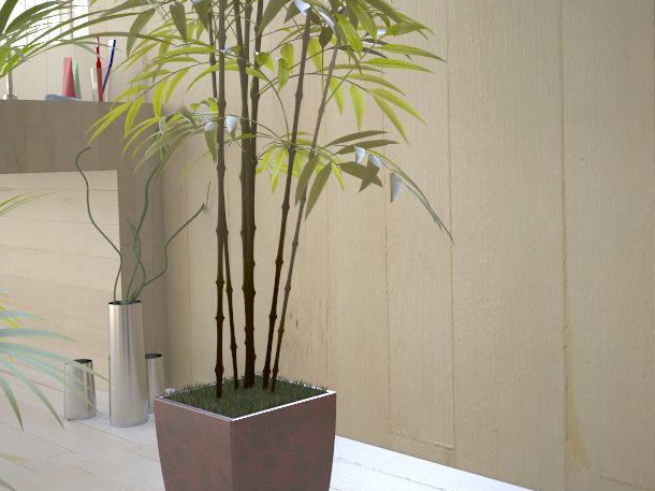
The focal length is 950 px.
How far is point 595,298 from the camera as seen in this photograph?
1.63 m

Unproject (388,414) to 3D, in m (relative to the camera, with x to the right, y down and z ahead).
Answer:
(0.13, 0.36, 2.04)

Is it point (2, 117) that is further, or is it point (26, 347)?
point (2, 117)

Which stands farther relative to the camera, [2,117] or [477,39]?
[2,117]

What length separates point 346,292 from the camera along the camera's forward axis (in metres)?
2.10

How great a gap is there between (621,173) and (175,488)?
88 cm

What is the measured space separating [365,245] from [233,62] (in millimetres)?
708

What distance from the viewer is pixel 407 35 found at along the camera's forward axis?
1.90 meters

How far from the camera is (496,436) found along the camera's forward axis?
1.83 m

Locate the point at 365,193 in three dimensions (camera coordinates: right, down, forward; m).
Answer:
(0.08, -0.11, 2.03)

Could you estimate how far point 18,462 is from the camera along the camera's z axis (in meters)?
2.08

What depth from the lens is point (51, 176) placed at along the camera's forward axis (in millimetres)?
2780

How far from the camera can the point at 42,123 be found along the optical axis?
237 cm

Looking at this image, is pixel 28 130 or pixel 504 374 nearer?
pixel 504 374

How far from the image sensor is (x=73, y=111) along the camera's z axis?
95.4 inches

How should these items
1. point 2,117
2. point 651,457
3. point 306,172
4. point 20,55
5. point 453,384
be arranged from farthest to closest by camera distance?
point 2,117, point 453,384, point 651,457, point 306,172, point 20,55

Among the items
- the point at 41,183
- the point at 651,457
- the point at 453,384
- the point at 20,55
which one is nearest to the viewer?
the point at 20,55

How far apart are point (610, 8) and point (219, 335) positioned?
2.75ft

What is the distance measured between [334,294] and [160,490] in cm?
56

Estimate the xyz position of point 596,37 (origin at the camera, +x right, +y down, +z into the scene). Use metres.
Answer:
(0.46, -0.36, 1.58)

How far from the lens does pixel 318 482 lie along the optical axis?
148 centimetres

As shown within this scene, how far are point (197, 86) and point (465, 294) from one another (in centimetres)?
99

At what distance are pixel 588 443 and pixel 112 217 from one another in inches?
55.7
